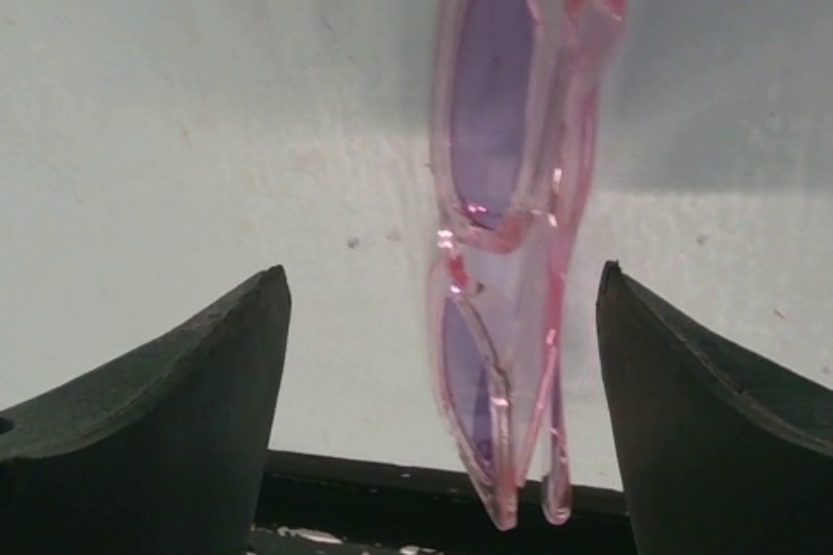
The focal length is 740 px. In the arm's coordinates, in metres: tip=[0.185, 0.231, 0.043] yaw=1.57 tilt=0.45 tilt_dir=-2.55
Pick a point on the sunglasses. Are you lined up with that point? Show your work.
Sunglasses: at (497, 120)
Going straight down, the gripper lands at: (478, 205)
Error right in the picture ≈ 0.004 m
Error up in the picture ≈ 0.023 m
Picture right, in the arm's axes = (cos(yaw), sin(yaw)) = (cos(1.57), sin(1.57)) = (0.001, 1.000)
Picture up, in the arm's axes = (-sin(yaw), cos(yaw)) = (-1.000, 0.001)
Move = error right × picture right + error up × picture up = 0.004 × (0.001, 1.000) + 0.023 × (-1.000, 0.001) = (-0.023, 0.004) m
Goal = tip + move = (0.185, 0.231) + (-0.023, 0.004) = (0.162, 0.235) m
Length of the move = √((-0.023)² + 0.004²) = 0.023 m
Lined up (within 0.02 m)? 0.023 ≥ 0.02, so no
